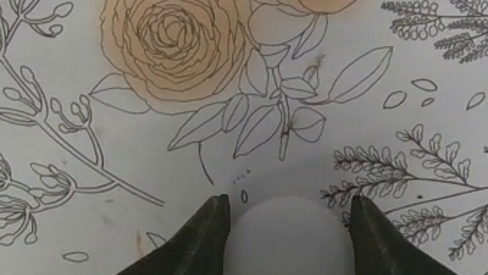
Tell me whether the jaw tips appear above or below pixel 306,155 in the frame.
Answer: below
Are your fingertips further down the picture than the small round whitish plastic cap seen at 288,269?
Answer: no
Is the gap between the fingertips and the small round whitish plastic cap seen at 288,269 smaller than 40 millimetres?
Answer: yes
